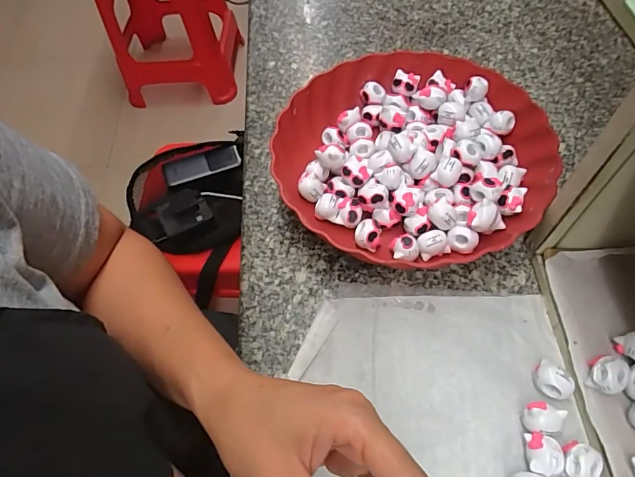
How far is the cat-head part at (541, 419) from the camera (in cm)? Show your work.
Edges: (521, 416), (567, 416)
Actual span ≈ 3.1 cm
Span in the image = 567 - 521 = 46 px
Focal length ≈ 420 px
Depth = focal length × actual span / span in the image = 420 × 3.1 / 46 = 28.3 cm
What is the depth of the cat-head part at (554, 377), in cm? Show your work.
Edges: (534, 369), (573, 395)
Actual span ≈ 3.3 cm
Span in the image = √((573 - 534)² + (395 - 369)²) = 47 px
Depth = focal length × actual span / span in the image = 420 × 3.3 / 47 = 29.5 cm
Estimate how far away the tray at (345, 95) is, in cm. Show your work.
Edges: (271, 160), (561, 160)
Actual span ≈ 26.6 cm
Span in the image = 561 - 271 = 290 px
Depth = focal length × actual span / span in the image = 420 × 26.6 / 290 = 38.5 cm
